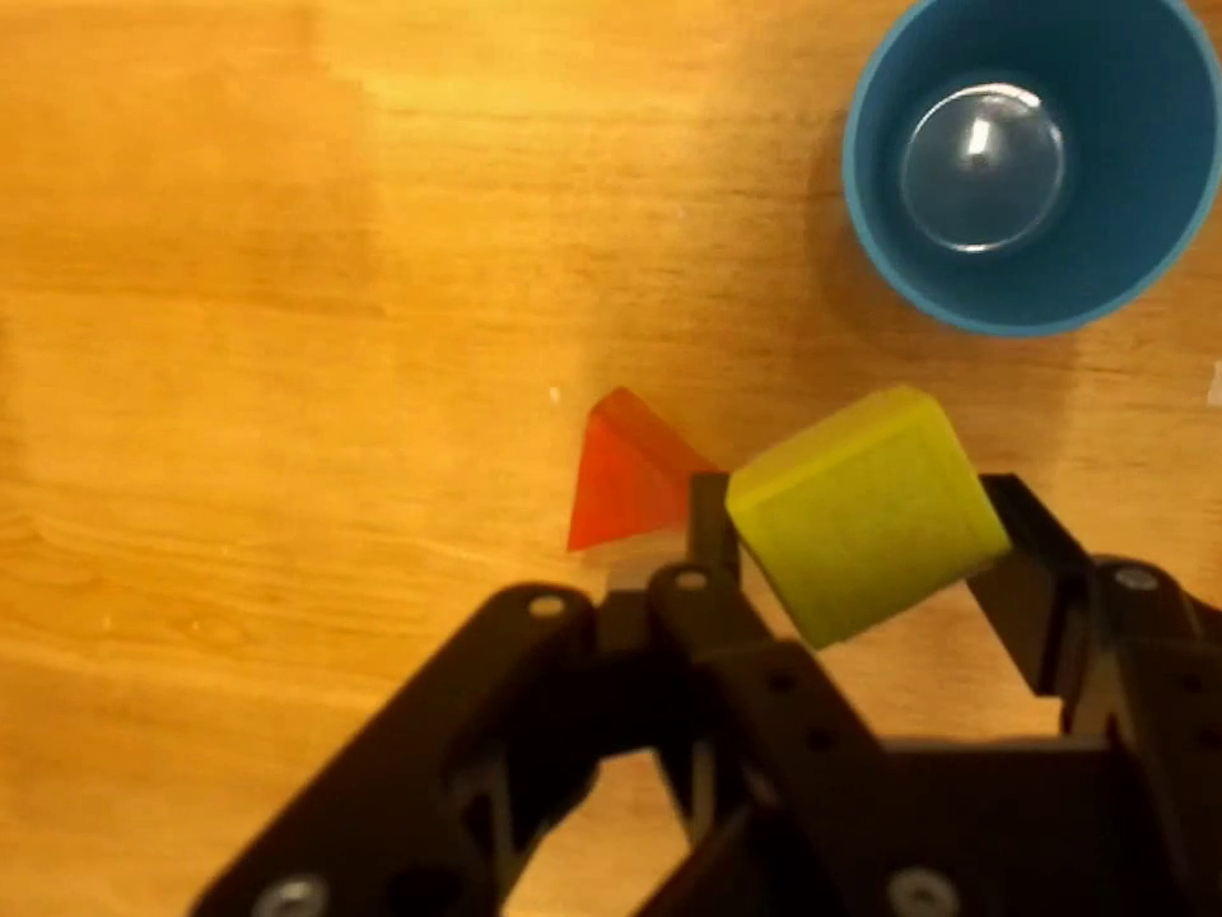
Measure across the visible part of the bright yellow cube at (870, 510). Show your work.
Physical span: about 3.6 cm
Edges: (762, 569), (968, 459)
Span in the image = sqrt((968 - 762)^2 + (569 - 459)^2) = 234 px
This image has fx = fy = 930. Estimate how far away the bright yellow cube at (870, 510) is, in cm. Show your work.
Depth = focal length * physical span / span in the image = 930 * 3.6 / 234 = 14.3 cm
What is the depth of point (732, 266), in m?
0.301
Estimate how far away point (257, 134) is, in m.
0.321
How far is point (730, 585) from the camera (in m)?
0.126
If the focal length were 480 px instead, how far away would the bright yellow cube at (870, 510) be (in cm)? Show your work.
Depth = focal length * physical span / span in the image = 480 * 3.6 / 234 = 7.4 cm
